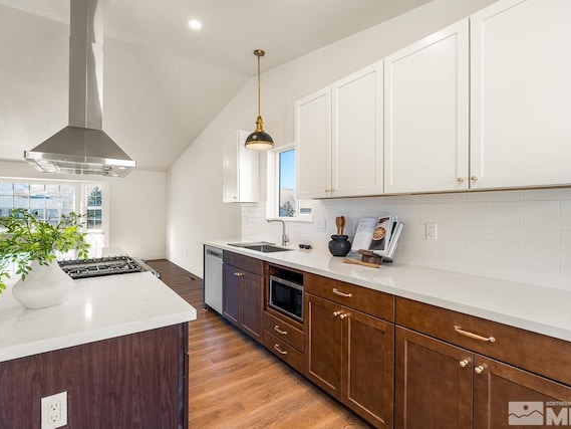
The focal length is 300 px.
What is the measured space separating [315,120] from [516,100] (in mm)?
1434

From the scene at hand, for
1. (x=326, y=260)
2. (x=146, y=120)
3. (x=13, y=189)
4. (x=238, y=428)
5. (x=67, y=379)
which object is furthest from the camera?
(x=13, y=189)

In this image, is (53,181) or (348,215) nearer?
(348,215)

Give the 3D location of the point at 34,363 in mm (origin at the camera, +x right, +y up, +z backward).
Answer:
(-817, -484, -966)

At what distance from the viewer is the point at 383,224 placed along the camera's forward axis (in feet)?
7.06

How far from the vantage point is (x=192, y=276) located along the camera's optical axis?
5622mm

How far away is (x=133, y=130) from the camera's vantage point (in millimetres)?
5136

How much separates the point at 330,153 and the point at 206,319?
2447 mm

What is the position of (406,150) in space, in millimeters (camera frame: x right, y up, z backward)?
(742, 392, -1816)

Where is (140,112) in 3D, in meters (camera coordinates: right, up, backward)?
(-2.28, 1.61, -4.68)

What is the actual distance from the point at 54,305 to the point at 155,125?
4.56 m

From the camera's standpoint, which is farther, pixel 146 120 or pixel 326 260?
pixel 146 120

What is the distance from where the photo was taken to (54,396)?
1000mm

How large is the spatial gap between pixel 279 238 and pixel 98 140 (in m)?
2.04

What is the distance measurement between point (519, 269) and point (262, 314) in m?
1.91

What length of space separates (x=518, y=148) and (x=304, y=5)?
6.26ft

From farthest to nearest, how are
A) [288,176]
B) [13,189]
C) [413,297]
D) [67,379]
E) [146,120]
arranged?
1. [13,189]
2. [146,120]
3. [288,176]
4. [413,297]
5. [67,379]

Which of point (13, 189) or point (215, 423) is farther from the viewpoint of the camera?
point (13, 189)

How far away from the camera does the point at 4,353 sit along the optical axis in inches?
34.8

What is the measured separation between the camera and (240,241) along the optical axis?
3.82m

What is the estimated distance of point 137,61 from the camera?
369 centimetres

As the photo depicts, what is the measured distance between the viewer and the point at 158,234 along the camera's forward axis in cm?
762

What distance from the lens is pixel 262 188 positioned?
3790 mm
